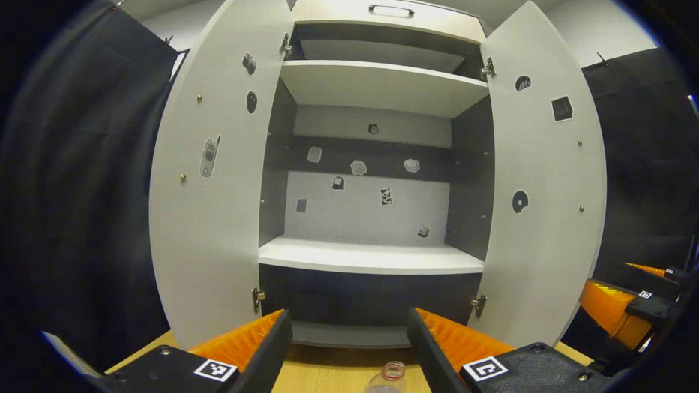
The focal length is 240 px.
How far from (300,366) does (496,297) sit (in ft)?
1.49

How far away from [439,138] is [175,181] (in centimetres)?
72.2

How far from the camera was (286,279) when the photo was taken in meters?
0.64

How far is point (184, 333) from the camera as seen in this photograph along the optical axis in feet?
0.53

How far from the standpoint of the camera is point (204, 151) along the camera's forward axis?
22.4 cm

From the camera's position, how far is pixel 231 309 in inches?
11.05

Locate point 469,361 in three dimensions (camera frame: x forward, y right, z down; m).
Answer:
(0.070, 0.052, 0.082)

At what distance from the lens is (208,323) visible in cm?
21.3

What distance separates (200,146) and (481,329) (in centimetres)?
57.6

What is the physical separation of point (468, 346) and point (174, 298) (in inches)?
9.40

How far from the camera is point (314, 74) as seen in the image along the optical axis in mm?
480

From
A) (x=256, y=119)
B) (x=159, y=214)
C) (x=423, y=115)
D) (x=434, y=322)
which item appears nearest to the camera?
(x=434, y=322)

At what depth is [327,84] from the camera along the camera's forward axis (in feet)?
1.75

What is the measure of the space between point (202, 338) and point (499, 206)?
0.54 m

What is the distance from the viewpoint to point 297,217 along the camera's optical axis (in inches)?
26.98

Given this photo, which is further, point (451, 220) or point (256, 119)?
point (451, 220)

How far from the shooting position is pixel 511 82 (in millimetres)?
351

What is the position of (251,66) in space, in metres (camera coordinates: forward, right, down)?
(0.297, -0.152, -0.229)

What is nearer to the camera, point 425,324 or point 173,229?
point 425,324

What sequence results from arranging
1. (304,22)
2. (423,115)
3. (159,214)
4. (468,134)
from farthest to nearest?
1. (423,115)
2. (468,134)
3. (304,22)
4. (159,214)

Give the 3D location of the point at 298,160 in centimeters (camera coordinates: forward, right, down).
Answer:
(68.6, -14.9, -12.1)

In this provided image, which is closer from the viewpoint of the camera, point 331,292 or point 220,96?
point 220,96

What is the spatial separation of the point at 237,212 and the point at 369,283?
1.550 feet
